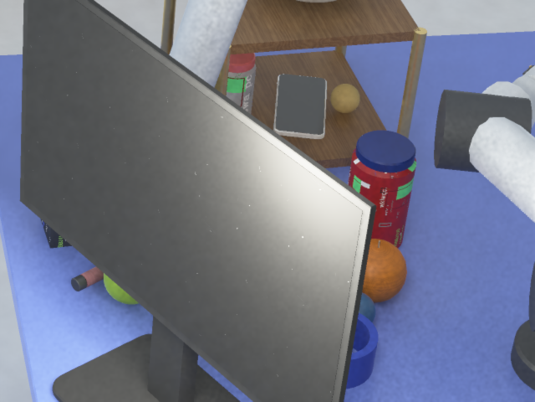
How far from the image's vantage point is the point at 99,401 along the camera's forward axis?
2138 mm

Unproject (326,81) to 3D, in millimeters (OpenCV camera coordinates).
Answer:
(87, -177, 2707)

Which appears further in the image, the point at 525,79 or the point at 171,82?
the point at 525,79

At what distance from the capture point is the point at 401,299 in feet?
7.73

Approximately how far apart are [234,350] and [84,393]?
0.860ft

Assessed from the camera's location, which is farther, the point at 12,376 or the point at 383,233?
the point at 12,376

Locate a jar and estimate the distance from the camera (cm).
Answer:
(384, 180), 234.1 cm

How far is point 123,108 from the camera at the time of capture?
1966 millimetres

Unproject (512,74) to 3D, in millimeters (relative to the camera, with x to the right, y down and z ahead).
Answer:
(379, -196, 2816)

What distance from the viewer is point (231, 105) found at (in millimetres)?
1817

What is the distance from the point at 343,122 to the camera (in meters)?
2.64

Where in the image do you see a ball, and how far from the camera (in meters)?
(345,98), 2.629 meters

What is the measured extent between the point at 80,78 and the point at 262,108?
66.7 centimetres

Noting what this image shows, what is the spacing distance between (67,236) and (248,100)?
0.51 m

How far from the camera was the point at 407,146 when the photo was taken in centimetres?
236.6

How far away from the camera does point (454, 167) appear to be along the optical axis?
2.31 metres

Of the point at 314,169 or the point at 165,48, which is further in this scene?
the point at 165,48

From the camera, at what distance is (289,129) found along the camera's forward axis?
8.520 ft

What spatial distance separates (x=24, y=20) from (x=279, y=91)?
67.9 centimetres
